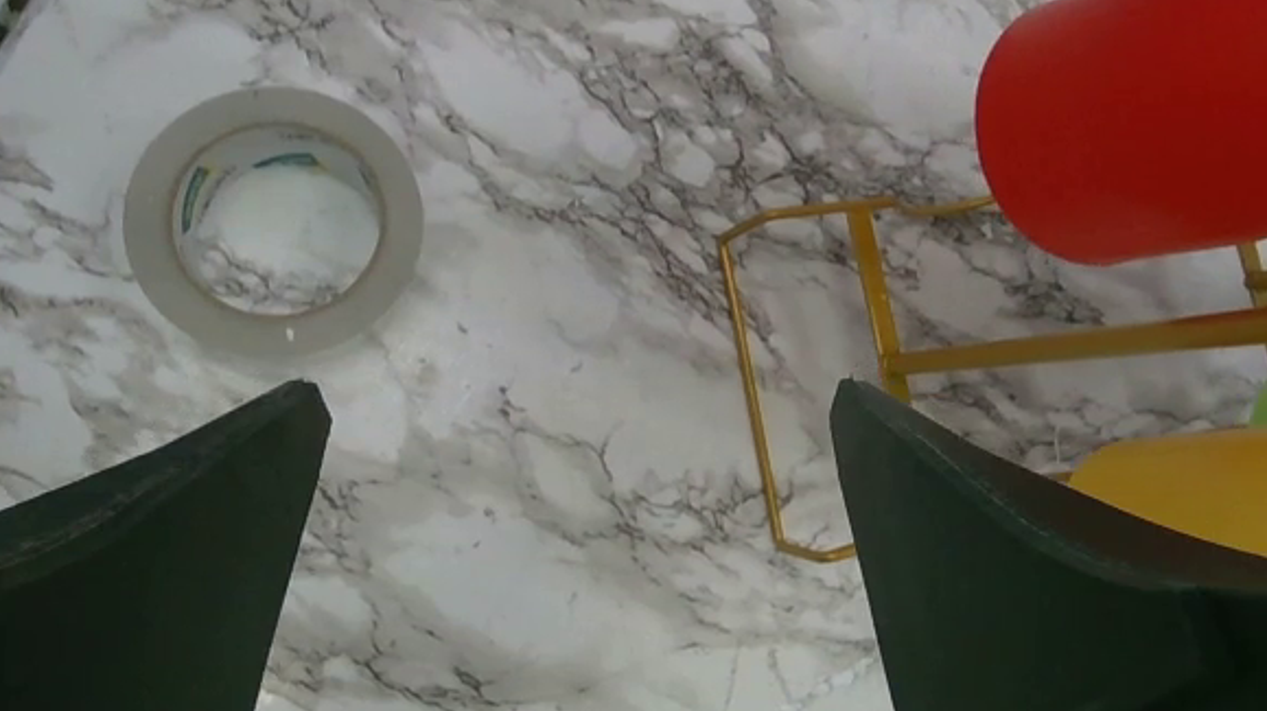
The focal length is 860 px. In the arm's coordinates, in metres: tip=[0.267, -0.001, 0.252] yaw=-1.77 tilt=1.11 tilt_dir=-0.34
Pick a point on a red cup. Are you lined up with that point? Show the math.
Red cup: at (1143, 106)
Where the gripper would land, going straight down: (452, 448)
Offset right in the image ≈ 0.148 m
Offset up in the image ≈ 0.078 m
Image right, in the arm's axes = (cos(yaw), sin(yaw)) = (cos(-1.77), sin(-1.77)) = (-0.198, -0.980)
Image up, in the arm's axes = (-sin(yaw), cos(yaw)) = (0.980, -0.198)
Move = offset right * image right + offset up * image up = 0.148 * (-0.198, -0.980) + 0.078 * (0.980, -0.198) = (0.047, -0.160) m
New position = tip + move = (0.267, -0.001) + (0.047, -0.160) = (0.314, -0.161) m
Distance to move = sqrt(0.047^2 + (-0.160)^2) = 0.167 m
Lined up (within 0.02 m)? 0.167 >= 0.02, so no
